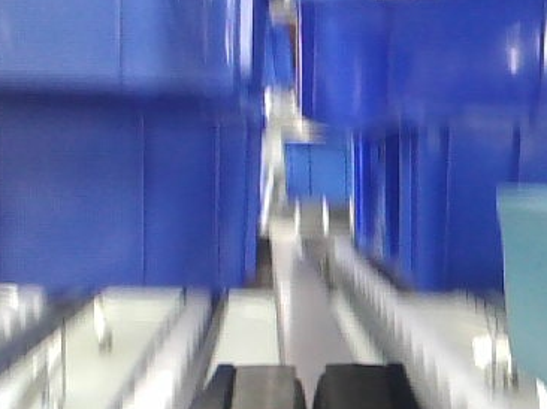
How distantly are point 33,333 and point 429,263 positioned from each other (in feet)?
1.152

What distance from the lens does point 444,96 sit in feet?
2.746

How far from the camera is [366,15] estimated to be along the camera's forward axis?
84.7 centimetres

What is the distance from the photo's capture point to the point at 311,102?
2.950ft

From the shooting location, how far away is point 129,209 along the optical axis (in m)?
0.665

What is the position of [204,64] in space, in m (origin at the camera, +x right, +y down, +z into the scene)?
(-0.053, -0.106, 0.563)

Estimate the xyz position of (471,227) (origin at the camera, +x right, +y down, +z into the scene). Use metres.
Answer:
(0.179, 0.021, 0.664)

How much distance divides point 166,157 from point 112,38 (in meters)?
0.135

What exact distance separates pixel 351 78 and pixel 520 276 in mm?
446

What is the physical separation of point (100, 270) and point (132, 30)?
0.226 m

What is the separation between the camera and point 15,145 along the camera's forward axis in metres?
0.642

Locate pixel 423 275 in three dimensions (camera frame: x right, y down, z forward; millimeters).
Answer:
(141, 67, 687)

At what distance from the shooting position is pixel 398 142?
725 mm

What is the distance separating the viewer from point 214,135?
2.143 feet

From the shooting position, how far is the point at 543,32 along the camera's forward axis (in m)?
0.806

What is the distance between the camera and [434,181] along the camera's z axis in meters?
0.659

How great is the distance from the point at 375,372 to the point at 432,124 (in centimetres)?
57.1

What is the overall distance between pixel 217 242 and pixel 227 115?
0.119 meters
